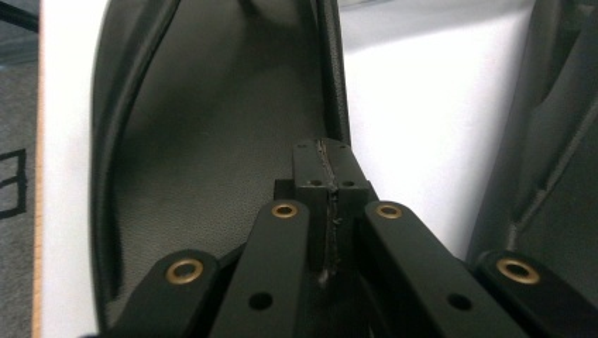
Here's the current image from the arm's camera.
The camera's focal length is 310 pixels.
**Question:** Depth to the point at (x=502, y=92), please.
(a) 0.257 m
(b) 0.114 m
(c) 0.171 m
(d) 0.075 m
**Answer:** (c) 0.171 m

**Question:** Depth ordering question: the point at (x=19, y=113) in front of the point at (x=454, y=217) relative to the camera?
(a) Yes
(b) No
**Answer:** (b) No

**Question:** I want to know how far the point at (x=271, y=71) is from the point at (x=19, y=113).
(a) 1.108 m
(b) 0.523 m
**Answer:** (a) 1.108 m

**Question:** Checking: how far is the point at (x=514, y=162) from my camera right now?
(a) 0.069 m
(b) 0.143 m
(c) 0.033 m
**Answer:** (b) 0.143 m

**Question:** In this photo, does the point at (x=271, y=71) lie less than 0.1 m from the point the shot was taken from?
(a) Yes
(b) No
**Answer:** (b) No

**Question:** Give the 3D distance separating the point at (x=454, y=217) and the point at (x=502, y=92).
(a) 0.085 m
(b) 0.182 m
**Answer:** (a) 0.085 m

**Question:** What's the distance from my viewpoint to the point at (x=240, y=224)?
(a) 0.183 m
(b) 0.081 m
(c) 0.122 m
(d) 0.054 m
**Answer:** (c) 0.122 m

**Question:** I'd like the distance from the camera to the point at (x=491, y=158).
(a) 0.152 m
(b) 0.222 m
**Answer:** (a) 0.152 m

